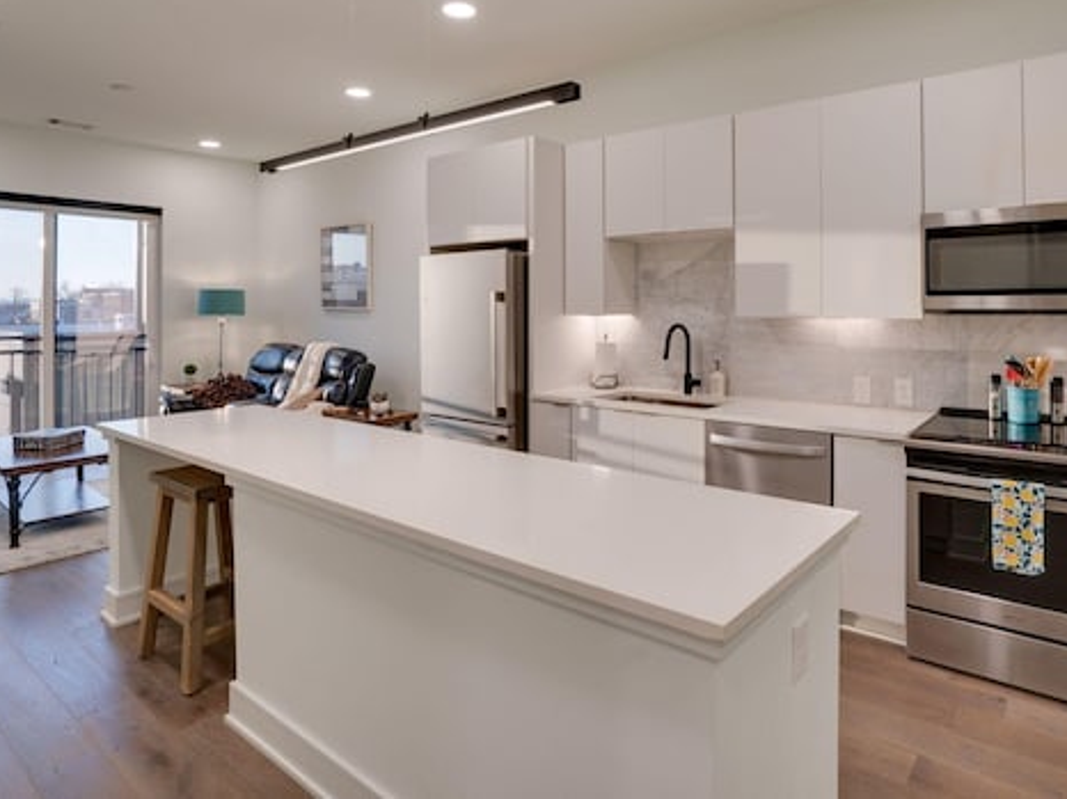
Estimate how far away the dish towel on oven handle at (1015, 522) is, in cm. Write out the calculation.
Opposite edges: (1018, 480), (1016, 574)
Physical size ≈ 33.3 cm
Size in pixels = sqrt((1018 - 1016)^2 + (574 - 480)^2) = 94 px
Focal length ≈ 710 px
Distance = focal length * physical size / size in pixels = 710 * 33.3 / 94 = 251.5 cm
